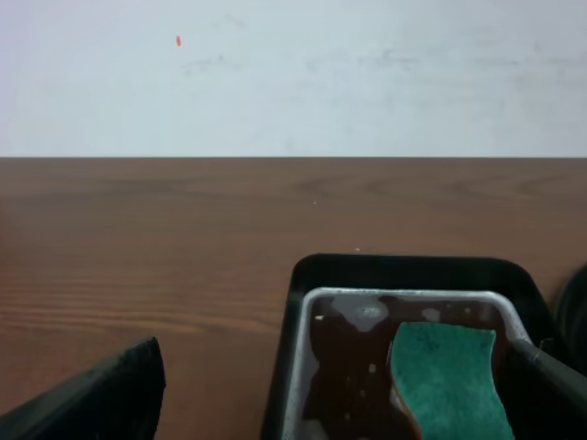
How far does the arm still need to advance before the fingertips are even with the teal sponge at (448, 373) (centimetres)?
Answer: 10.9 cm.
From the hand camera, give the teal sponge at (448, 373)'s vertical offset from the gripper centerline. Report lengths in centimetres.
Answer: 12.3 cm down.
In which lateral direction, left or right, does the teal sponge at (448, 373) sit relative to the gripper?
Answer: Right.
